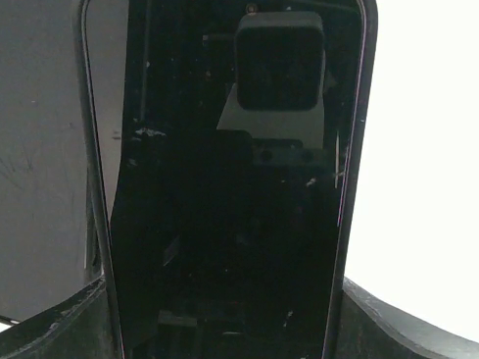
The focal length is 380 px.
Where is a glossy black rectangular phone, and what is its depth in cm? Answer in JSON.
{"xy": [223, 250], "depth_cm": 11.8}
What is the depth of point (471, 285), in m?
0.146
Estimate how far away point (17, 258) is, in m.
0.165
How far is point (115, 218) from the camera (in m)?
0.116
